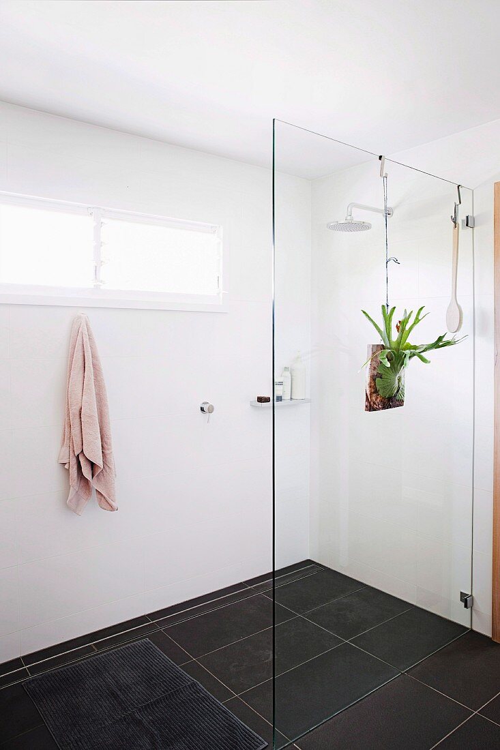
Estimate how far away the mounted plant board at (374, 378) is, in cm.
207.4
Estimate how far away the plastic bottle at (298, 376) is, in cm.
191.7
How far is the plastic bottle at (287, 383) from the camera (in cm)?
187.2
